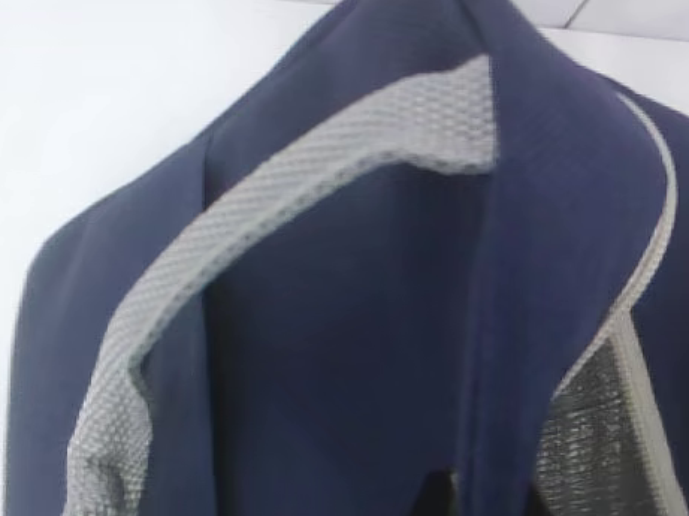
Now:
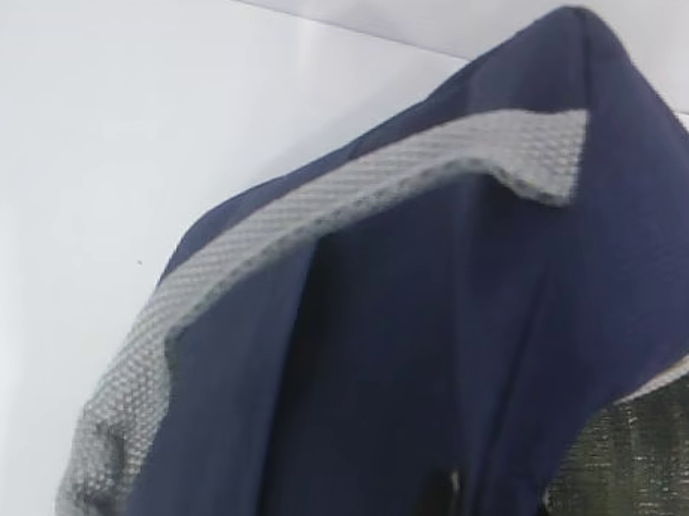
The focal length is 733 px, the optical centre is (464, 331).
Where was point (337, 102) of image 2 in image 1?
[157, 63]
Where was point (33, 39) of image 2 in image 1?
out of view
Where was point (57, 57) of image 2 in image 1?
out of view
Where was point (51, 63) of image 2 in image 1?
out of view
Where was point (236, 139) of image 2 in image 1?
[45, 118]
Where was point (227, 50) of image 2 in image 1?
[25, 25]
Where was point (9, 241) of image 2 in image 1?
out of view
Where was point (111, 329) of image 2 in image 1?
out of view
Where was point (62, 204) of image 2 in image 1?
out of view
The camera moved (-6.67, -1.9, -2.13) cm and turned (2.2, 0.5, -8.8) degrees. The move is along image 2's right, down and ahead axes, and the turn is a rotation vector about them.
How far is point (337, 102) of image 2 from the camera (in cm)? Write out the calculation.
Match in image 1: (157, 63)
Lens distortion: small
Without the rotation = (157, 63) rotated by (-2.2, -0.5, 8.8) degrees = (196, 50)
Shift in x = 196 - 337 = -141 px
Pixels from centre = 196 - 464 = -268 px
Depth = (focal length * move right - pixels from centre * move ahead) / shift = (733 * (-6.67) - (-268) * (-2.13)) / (-141) = (-4889.11 - 570.84) / (-141) = -5459.95 / (-141) = 38.7 cm
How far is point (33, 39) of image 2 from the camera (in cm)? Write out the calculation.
Match in image 1: out of view, so can't triangulate
Depth by eye ≈ 33.4 cm
